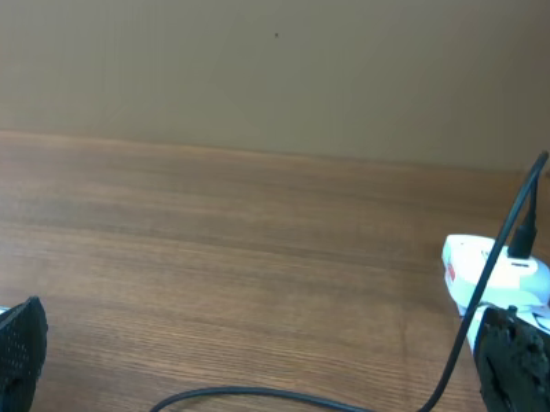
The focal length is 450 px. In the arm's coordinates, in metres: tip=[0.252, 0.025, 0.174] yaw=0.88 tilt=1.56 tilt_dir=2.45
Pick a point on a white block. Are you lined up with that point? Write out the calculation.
White block: pixel (510, 267)
Where the gripper would land if it went straight down: below the picture
Error right in the picture ≈ 0.187 m
Error up in the picture ≈ 0.194 m
Picture right, in the arm's axes = (cos(yaw), sin(yaw)) = (cos(0.88), sin(0.88)) = (0.637, 0.771)
Picture up, in the arm's axes = (-sin(yaw), cos(yaw)) = (-0.771, 0.637)
Move = error right × picture right + error up × picture up = 0.187 × (0.637, 0.771) + 0.194 × (-0.771, 0.637) = (-0.030, 0.268) m
Goal = tip + move = (0.252, 0.025) + (-0.030, 0.268) = (0.222, 0.293) m
Distance to move = √((-0.030)² + 0.268²) = 0.270 m
Lined up (within 0.02 m)? 0.270 ≥ 0.02, so no
